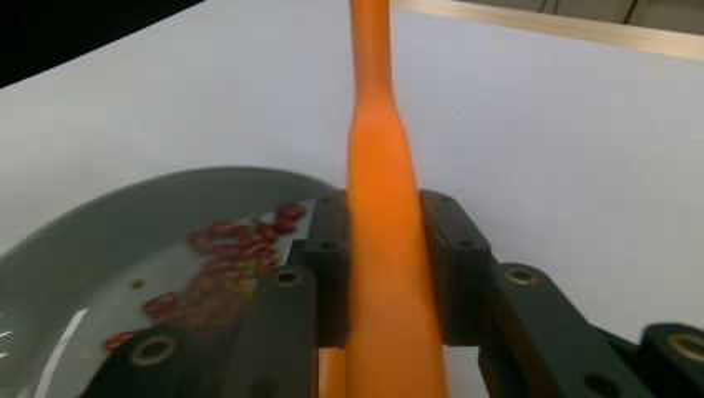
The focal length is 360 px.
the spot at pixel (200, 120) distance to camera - 26.9 cm.
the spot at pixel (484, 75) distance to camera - 28.0 cm.
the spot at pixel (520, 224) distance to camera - 18.1 cm.
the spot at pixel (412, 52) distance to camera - 31.6 cm.
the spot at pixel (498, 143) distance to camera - 22.5 cm.
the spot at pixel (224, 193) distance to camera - 19.2 cm.
